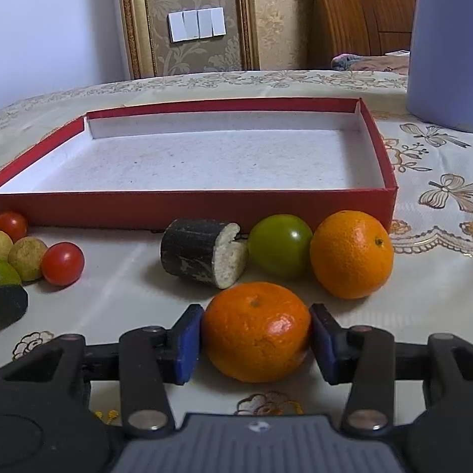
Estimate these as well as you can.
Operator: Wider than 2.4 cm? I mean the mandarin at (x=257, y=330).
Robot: Yep
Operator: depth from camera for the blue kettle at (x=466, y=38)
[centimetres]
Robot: The depth is 33.1 cm.
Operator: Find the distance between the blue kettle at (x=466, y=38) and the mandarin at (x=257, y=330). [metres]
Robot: Looks like 0.394 m.
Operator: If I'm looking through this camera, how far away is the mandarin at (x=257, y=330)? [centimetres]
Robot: The camera is 11.9 cm from the mandarin at (x=257, y=330).
